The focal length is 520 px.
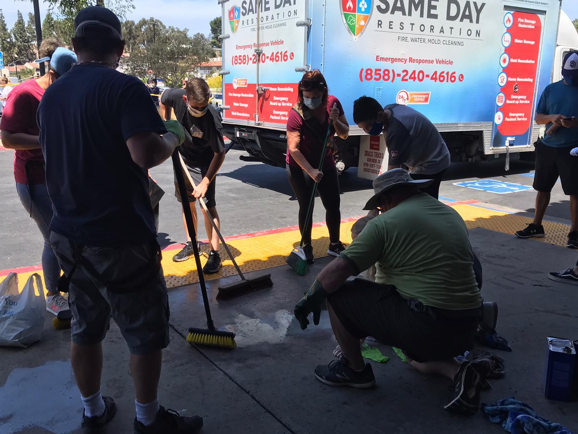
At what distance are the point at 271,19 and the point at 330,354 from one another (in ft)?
20.3

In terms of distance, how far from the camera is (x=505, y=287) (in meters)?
4.44

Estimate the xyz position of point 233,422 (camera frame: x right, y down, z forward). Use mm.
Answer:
(-277, 1020, 2566)

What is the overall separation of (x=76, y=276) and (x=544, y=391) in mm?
2489

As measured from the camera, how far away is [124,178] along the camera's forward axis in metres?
2.16

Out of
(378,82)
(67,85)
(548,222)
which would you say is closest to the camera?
(67,85)

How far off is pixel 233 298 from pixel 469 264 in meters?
2.07

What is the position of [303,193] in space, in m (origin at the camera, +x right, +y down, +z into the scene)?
(0.14, -0.23, 5.16)

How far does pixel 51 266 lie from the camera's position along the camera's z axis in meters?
3.60

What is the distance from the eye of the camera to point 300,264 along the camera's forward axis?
15.0ft

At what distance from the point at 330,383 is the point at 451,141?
777 centimetres

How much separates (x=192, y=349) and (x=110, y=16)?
6.63 ft

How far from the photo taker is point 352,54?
304 inches

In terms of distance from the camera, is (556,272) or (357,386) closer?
(357,386)

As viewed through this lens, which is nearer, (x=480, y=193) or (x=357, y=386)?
(x=357, y=386)

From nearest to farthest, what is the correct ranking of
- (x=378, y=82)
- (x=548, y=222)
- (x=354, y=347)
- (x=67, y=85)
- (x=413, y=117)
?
(x=67, y=85), (x=354, y=347), (x=413, y=117), (x=548, y=222), (x=378, y=82)

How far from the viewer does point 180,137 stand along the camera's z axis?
8.03ft

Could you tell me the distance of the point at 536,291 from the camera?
434 cm

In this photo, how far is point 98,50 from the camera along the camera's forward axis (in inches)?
85.9

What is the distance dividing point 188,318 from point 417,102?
20.0 ft

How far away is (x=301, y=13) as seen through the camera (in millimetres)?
7434

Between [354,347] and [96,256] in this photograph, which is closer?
[96,256]

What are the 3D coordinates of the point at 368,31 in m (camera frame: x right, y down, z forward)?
(1.17, -2.73, 7.73)
